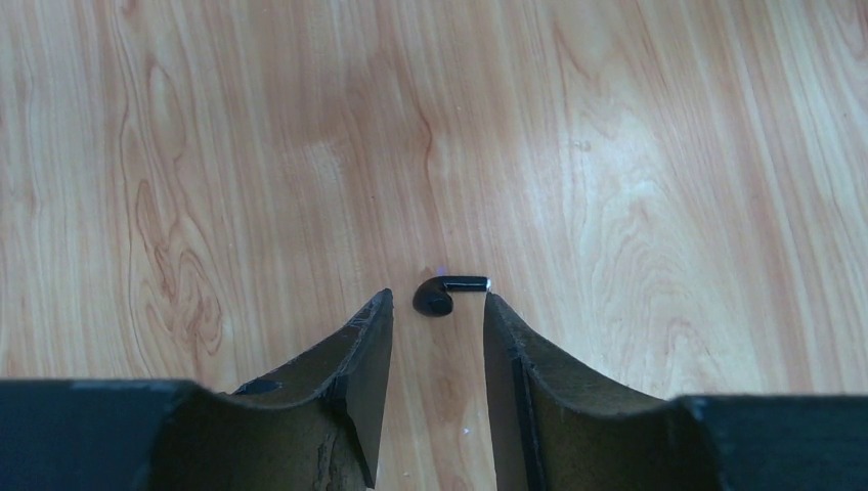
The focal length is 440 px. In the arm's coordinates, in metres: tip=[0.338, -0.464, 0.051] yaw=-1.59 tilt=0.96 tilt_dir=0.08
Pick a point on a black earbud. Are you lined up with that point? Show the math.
Black earbud: at (432, 301)
Where the gripper would land if lowered vertically: (448, 297)
Gap right in the picture ≈ -0.006 m
Gap up in the picture ≈ -0.001 m
Picture right, in the arm's axes = (cos(yaw), sin(yaw)) = (cos(-1.59), sin(-1.59)) = (-0.019, -1.000)
Picture up, in the arm's axes = (-sin(yaw), cos(yaw)) = (1.000, -0.019)
Move = gap right × picture right + gap up × picture up = -0.006 × (-0.019, -1.000) + (-0.001) × (1.000, -0.019) = (-0.001, 0.006) m
Goal = tip + move = (0.338, -0.464) + (-0.001, 0.006) = (0.337, -0.458) m
Distance to move = √((-0.001)² + 0.006²) = 0.006 m
Lined up (within 0.02 m)? 0.006 < 0.02, so yes
